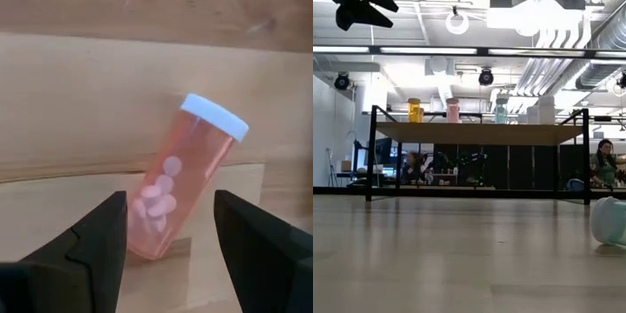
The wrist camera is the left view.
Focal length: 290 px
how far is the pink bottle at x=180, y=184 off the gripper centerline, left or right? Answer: Looks like 0.3 cm right.
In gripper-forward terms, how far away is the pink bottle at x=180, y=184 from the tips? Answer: Roughly 1.3 cm.
